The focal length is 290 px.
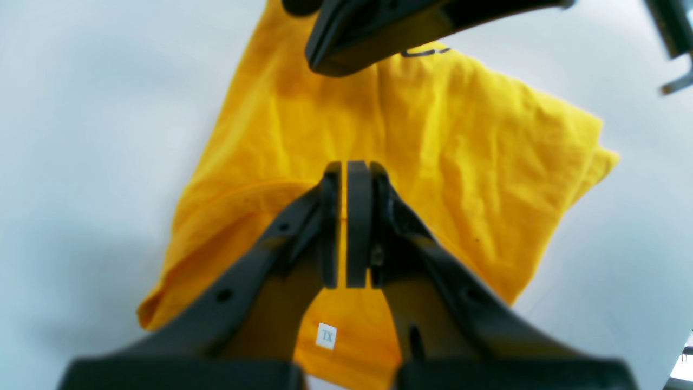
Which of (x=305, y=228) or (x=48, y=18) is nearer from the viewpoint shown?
(x=305, y=228)

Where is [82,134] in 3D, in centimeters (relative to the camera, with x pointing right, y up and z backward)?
(-19.9, 4.7, -21.4)

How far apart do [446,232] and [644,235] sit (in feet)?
0.468

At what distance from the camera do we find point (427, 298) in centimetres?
7.0

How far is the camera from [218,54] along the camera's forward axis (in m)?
0.228

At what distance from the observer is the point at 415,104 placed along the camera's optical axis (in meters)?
0.202

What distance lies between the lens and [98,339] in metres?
0.186

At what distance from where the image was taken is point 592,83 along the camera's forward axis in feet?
0.730

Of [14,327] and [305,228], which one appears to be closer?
[305,228]

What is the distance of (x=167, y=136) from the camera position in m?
0.215

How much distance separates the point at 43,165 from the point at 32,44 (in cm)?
10.8

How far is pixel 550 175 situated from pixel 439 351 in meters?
0.185

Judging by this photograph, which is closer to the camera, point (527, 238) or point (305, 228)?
point (305, 228)

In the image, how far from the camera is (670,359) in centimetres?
18.8

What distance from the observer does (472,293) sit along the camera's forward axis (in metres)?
0.063

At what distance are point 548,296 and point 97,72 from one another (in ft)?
1.213

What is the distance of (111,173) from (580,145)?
328mm

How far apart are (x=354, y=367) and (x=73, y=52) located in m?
0.317

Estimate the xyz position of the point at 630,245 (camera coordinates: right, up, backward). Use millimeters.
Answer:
(194, -33, -202)

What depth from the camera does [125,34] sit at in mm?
231

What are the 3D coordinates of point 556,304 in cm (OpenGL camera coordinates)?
(13.9, -7.2, -19.9)
